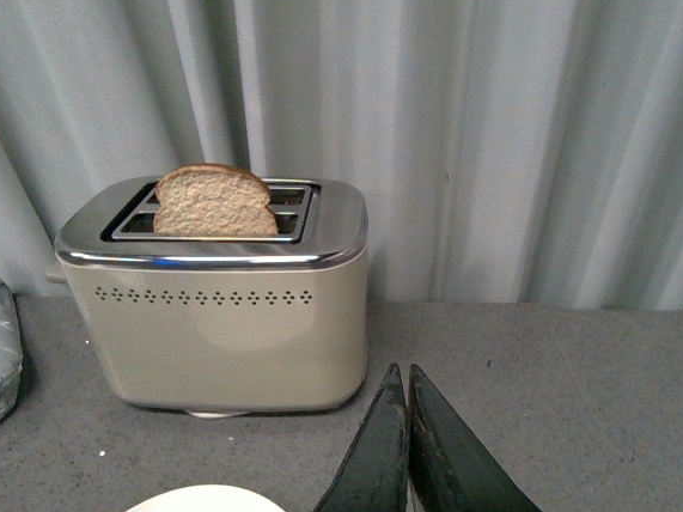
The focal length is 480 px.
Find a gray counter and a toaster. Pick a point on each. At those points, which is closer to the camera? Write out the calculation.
Gray counter: at (590, 396), depth ≈ 47.1 cm
Toaster: at (220, 318), depth ≈ 37.4 cm
Comparison: 37.4 < 47.1
Closer: toaster
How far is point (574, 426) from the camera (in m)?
0.439
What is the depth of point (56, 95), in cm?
49.0
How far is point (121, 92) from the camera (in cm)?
47.1
